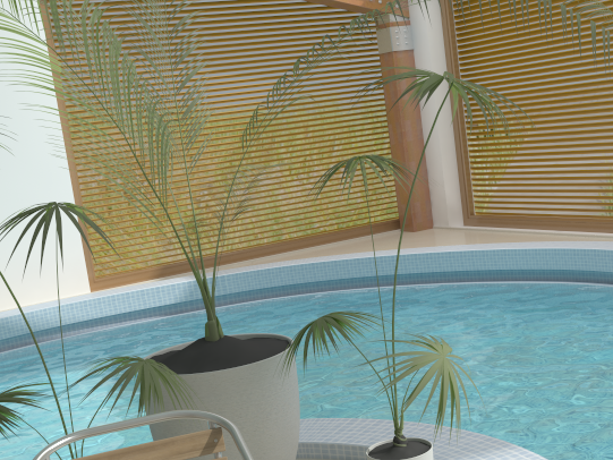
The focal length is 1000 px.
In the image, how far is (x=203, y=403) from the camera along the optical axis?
12.8 ft

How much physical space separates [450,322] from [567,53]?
390cm

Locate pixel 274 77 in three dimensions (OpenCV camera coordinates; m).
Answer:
(-0.38, -1.83, 12.30)

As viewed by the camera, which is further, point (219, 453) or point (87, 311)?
point (87, 311)

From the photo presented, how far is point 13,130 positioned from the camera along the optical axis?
10390 millimetres

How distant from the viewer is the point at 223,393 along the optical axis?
3900 mm

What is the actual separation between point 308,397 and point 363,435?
203 centimetres

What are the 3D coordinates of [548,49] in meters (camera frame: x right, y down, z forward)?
(2.62, -1.95, 10.90)

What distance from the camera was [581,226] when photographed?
10536 millimetres

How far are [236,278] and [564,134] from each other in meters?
3.89

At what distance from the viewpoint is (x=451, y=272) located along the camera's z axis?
33.0ft

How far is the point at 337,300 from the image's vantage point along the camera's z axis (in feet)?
32.6

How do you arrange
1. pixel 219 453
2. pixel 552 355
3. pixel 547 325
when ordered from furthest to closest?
pixel 547 325 → pixel 552 355 → pixel 219 453

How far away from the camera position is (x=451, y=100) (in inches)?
479

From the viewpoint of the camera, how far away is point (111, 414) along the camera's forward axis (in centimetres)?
689

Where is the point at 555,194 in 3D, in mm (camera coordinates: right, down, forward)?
(4254, -608, 17061)

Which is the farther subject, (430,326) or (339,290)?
(339,290)

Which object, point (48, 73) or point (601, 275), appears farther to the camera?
point (48, 73)

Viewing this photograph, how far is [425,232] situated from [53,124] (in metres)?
4.51

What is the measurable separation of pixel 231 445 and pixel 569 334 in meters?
4.05

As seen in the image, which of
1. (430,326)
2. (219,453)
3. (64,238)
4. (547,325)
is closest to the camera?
(219,453)

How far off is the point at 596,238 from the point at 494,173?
7.58 ft

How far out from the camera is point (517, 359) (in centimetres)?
683
